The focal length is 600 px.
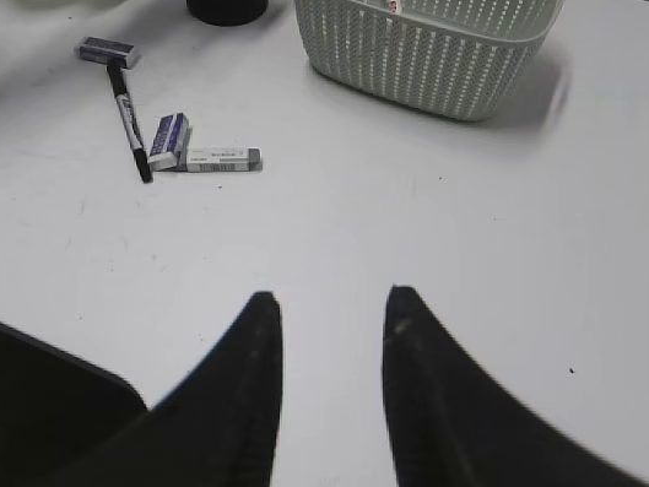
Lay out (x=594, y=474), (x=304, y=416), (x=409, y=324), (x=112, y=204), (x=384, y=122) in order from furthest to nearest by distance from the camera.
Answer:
(x=384, y=122) → (x=112, y=204) → (x=304, y=416) → (x=409, y=324) → (x=594, y=474)

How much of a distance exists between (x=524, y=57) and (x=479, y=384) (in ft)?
1.267

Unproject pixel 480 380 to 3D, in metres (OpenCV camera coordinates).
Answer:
(0.022, 0.019, 0.086)

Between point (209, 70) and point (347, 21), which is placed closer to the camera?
point (347, 21)

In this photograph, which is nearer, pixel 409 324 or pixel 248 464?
pixel 248 464

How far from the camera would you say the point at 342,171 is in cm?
45.1

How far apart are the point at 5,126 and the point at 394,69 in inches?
11.87

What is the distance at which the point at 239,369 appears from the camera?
89 mm

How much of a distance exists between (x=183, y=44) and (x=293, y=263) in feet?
0.833

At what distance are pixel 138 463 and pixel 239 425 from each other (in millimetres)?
13

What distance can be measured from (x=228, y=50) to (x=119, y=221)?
0.655 feet

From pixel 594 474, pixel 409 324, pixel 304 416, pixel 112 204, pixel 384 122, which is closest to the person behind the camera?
pixel 594 474

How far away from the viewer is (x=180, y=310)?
14.97 inches

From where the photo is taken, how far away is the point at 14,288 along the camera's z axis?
0.388 m

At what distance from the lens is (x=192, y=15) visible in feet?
1.833

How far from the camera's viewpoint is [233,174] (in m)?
0.446

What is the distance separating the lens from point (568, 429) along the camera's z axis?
13.40 inches

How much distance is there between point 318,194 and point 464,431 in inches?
14.52

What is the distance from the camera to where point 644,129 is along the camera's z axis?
484 millimetres

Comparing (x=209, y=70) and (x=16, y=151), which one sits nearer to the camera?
(x=16, y=151)

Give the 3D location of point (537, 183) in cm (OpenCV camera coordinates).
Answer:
(16.0, -4.5, 44.7)

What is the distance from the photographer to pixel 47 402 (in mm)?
1081

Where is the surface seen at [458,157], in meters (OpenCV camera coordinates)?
(0.104, -0.067, 0.461)
